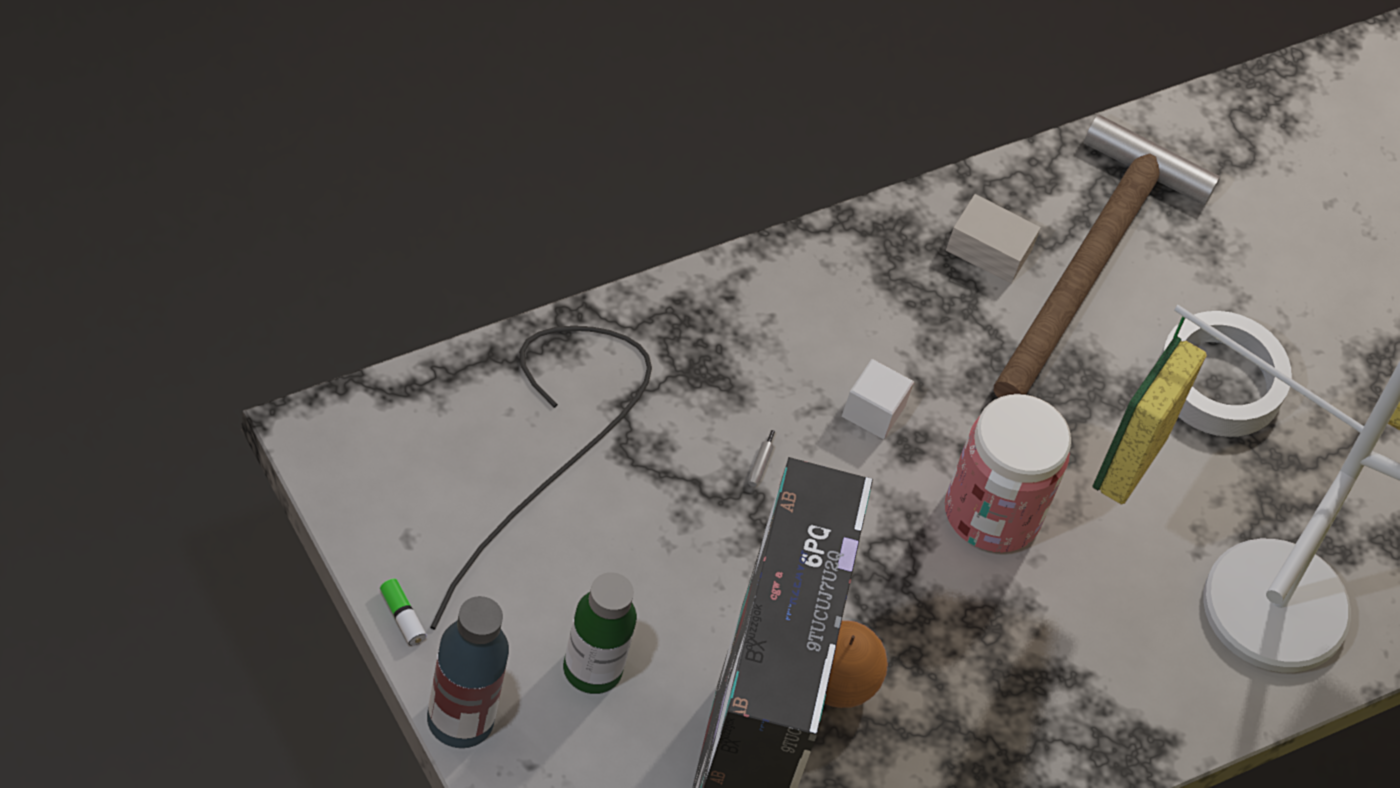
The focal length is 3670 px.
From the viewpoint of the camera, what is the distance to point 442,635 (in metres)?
2.513

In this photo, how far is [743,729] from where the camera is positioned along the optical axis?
2291 millimetres

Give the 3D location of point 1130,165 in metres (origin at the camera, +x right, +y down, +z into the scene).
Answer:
(0.346, -0.184, 2.949)

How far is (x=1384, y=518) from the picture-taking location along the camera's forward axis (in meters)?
2.812

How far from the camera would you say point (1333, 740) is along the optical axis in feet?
11.329

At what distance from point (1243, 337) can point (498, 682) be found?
0.705 m

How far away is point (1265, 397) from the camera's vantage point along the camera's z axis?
9.281ft

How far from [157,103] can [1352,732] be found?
4.342 ft

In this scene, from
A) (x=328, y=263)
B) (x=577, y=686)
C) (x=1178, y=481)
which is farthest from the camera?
(x=328, y=263)

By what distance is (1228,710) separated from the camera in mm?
2694

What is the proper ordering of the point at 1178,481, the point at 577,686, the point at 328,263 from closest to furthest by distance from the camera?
the point at 577,686, the point at 1178,481, the point at 328,263

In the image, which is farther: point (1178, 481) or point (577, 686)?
point (1178, 481)

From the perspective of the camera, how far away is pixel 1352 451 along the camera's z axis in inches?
101.14

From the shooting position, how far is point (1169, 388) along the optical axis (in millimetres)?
2564

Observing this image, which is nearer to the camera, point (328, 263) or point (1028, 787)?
point (1028, 787)

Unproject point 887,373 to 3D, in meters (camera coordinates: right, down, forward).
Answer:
(0.142, -0.015, 2.772)

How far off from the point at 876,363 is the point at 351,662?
772 millimetres

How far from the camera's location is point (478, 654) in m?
2.487

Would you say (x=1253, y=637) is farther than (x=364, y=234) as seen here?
No

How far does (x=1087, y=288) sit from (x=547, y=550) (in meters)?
0.495

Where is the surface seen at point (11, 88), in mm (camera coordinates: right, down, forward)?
(-684, -304, 3646)

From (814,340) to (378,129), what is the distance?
98.1cm

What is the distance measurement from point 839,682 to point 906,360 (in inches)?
12.86
